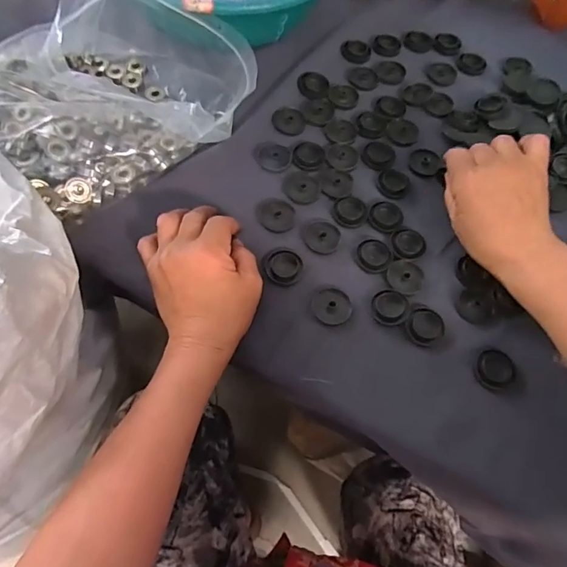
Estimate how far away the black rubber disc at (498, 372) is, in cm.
37.3
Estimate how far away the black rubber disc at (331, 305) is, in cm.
39.4
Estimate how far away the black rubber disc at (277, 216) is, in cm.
42.5
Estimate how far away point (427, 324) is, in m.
0.386
